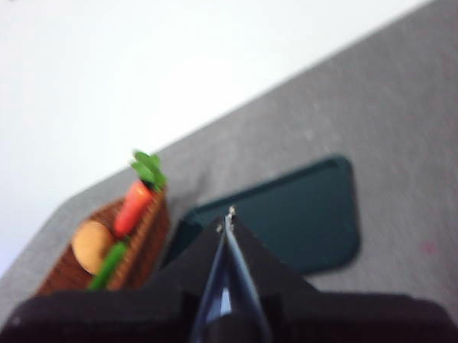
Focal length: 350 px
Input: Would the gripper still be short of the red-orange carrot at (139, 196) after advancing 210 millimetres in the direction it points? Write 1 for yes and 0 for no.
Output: 1
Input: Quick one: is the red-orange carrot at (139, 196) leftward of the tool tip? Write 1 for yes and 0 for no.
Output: 1
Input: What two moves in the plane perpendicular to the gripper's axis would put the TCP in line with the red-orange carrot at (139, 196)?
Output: left: 130 millimetres, down: 174 millimetres
